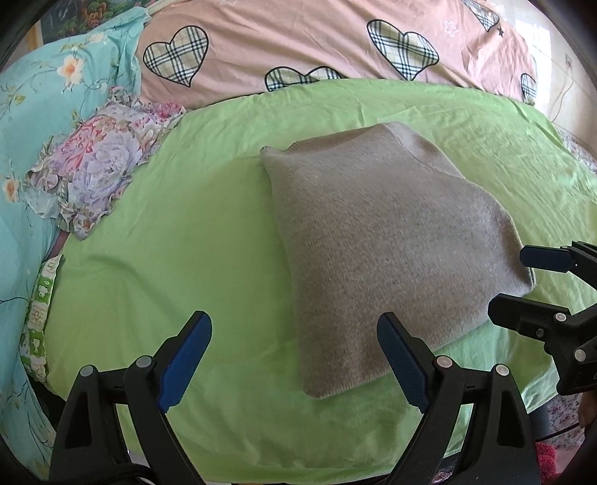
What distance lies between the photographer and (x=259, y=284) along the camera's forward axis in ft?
0.668

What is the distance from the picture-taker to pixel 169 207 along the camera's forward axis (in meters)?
0.310

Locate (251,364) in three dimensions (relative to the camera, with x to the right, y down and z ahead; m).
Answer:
(-0.033, 0.089, 0.162)

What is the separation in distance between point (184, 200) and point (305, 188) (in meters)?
0.214

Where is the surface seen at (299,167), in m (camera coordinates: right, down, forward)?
(0.006, -0.080, 0.212)

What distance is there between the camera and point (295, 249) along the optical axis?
0.162 m

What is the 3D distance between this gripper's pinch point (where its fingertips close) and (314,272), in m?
0.031

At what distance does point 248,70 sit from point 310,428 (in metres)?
0.670

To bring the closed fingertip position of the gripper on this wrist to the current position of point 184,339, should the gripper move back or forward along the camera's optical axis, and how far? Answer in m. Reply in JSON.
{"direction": "back", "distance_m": 0.048}

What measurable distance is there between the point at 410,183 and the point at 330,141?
14.7 cm

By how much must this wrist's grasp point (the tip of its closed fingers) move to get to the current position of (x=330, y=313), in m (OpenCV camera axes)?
(0.023, 0.004, 0.007)

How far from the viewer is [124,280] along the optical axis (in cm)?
21.9

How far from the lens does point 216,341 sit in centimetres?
17.6

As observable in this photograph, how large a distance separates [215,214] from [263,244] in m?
0.090

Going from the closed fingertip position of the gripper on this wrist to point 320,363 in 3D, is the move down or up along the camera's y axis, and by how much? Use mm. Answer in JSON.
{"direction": "down", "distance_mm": 36}

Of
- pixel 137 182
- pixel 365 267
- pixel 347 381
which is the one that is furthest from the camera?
pixel 137 182

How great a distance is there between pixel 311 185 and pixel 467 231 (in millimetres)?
142

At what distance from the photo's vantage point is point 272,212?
0.856 feet

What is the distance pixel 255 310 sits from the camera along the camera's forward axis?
18.9cm

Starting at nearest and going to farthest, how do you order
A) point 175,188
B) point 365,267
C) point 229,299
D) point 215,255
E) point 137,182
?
1. point 365,267
2. point 229,299
3. point 215,255
4. point 175,188
5. point 137,182

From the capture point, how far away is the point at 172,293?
0.679 ft

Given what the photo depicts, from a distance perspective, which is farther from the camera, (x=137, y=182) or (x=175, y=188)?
(x=137, y=182)

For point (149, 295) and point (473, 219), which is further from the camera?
point (149, 295)

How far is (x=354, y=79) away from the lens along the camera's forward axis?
452mm

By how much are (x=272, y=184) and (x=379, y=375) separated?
0.187m

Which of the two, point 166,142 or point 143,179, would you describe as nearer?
point 143,179

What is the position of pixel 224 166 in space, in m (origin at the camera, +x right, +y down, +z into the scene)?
(-0.114, -0.137, 0.348)
